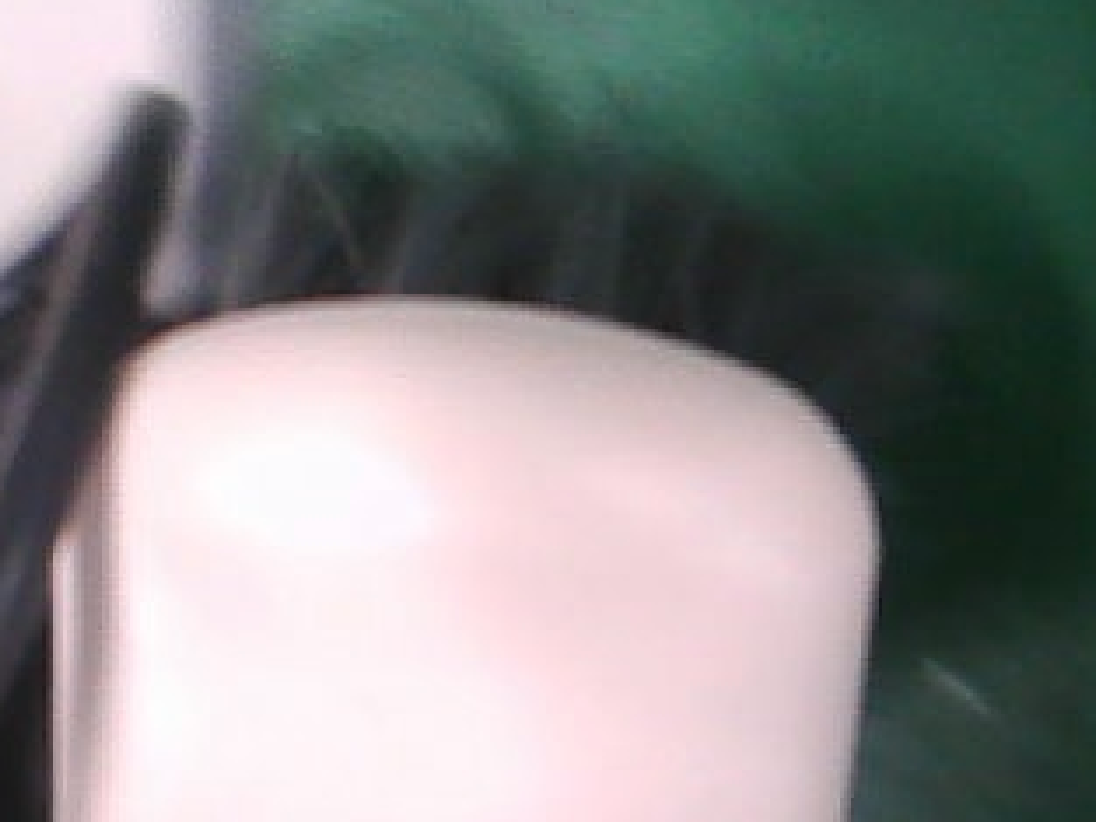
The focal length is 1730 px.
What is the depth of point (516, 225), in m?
0.16
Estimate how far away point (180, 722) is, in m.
0.09
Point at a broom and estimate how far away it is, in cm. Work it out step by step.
Position in the image: (565, 260)
Edges: (222, 195), (941, 349)
Apparent span = √((941 − 222)² + (349 − 195)²) = 735 px
Physical span ≈ 7.0 cm
Distance from the camera = focal length × physical span / apparent span = 1730 × 7.0 / 735 = 16.5 cm
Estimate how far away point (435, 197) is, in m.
0.16
